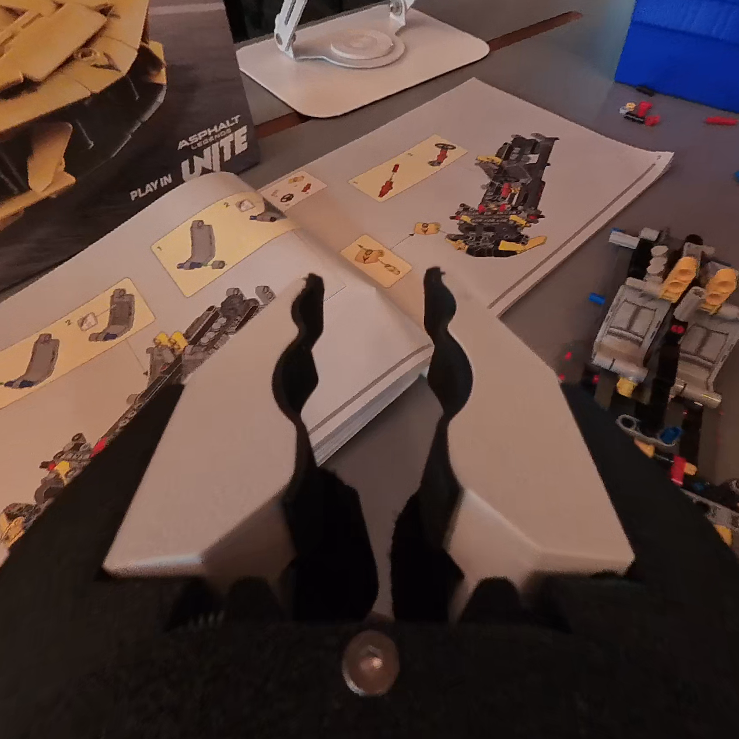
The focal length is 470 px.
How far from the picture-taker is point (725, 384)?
242 millimetres

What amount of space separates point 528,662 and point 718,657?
0.024 meters

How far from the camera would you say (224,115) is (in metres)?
0.308

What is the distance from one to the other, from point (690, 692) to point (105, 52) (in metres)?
0.330

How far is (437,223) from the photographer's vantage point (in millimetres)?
308

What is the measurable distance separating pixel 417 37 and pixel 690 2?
24.4cm

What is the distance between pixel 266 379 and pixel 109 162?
0.853ft

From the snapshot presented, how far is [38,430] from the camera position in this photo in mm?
234

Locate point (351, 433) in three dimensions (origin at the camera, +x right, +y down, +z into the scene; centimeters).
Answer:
(-0.8, 2.9, 22.7)

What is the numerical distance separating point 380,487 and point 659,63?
43.9 centimetres

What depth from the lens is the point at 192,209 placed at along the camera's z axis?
0.284 m

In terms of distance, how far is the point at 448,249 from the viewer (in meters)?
0.293

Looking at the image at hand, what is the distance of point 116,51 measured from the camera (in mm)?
245

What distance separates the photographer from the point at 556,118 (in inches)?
14.90

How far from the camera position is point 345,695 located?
0.050 m

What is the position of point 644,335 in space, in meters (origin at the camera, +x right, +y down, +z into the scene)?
(0.137, -0.019, 0.231)

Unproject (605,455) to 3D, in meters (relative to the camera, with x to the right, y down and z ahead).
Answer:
(0.040, 0.014, 0.080)
